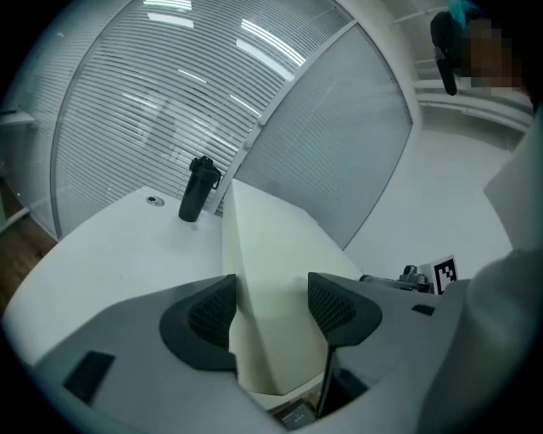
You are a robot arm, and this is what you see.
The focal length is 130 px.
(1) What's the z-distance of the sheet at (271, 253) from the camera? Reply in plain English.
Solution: The camera is separated from the sheet at (271, 253) by 10.9 centimeters.
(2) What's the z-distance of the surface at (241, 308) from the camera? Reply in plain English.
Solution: The camera is separated from the surface at (241, 308) by 7.7 centimeters.
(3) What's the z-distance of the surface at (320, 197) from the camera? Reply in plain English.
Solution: The camera is separated from the surface at (320, 197) by 72.9 centimeters.
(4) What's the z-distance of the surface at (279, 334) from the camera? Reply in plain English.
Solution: The camera is separated from the surface at (279, 334) by 6.0 centimeters.
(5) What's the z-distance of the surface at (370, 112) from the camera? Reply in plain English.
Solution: The camera is separated from the surface at (370, 112) by 58.2 centimeters.
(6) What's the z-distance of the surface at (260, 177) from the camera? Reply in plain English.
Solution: The camera is separated from the surface at (260, 177) by 56.3 centimeters.
